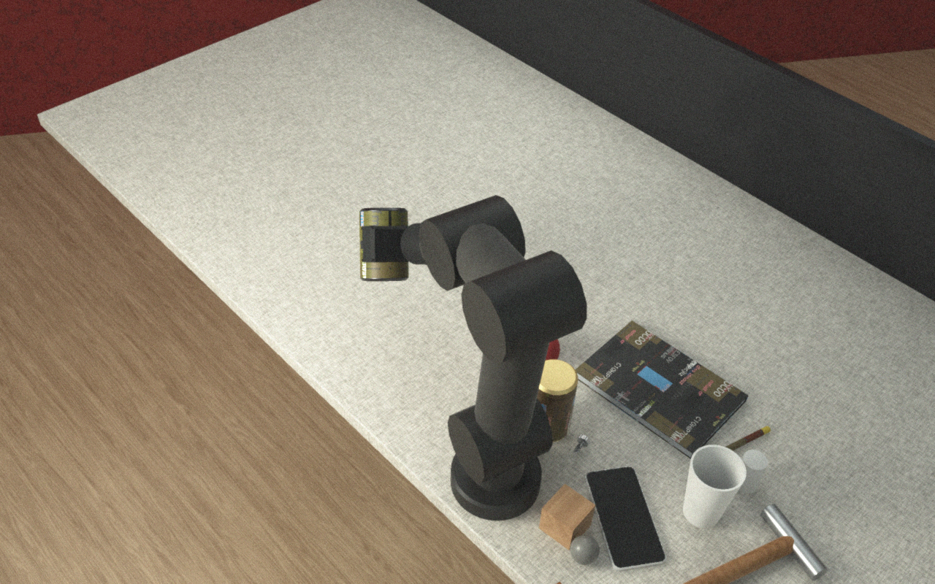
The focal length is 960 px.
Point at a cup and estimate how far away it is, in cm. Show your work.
Pixel: (716, 474)
Edge pixels: (708, 527), (721, 446)
Size in pixels = sqrt((721 - 708)^2 + (527 - 446)^2) = 82 px
True size: about 11.8 cm
Distance = focal length * true size / size in pixels = 960 * 11.8 / 82 = 138.1 cm
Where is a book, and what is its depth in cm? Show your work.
Pixel: (661, 387)
Edge pixels: (603, 345), (720, 428)
Size in pixels = sqrt((720 - 603)^2 + (428 - 345)^2) = 143 px
True size: about 22.8 cm
Distance = focal length * true size / size in pixels = 960 * 22.8 / 143 = 153.1 cm
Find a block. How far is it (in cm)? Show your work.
Pixel: (566, 516)
Edge pixels: (551, 536), (582, 495)
Size in pixels = sqrt((582 - 551)^2 + (536 - 495)^2) = 51 px
True size: about 7.0 cm
Distance = focal length * true size / size in pixels = 960 * 7.0 / 51 = 131.8 cm
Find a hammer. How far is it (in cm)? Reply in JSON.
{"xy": [768, 553], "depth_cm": 129.6}
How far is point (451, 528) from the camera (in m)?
2.362
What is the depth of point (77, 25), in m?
3.187
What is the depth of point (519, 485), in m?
1.349
